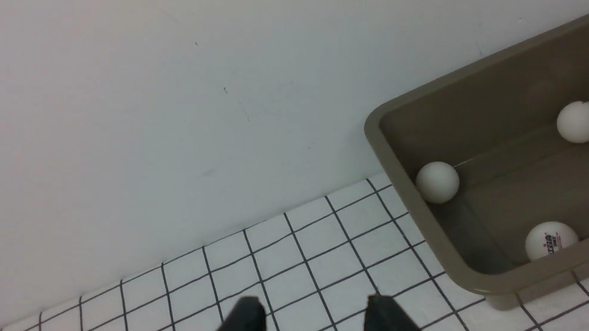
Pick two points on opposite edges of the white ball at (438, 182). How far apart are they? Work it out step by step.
Actual size ≈ 3.9 cm
Edge pixels: (427, 164), (448, 200)
Size in the image = √((448 − 427)² + (200 − 164)²) = 42 px
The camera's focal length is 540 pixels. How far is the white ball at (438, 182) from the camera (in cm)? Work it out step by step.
Distance = focal length × actual size / size in the image = 540 × 3.9 / 42 = 50.1 cm
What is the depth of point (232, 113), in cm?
49.0
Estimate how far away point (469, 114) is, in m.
0.521
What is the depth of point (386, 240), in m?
0.517
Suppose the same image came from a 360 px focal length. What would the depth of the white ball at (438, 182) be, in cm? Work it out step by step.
Distance = focal length × actual size / size in the image = 360 × 3.9 / 42 = 33.4 cm
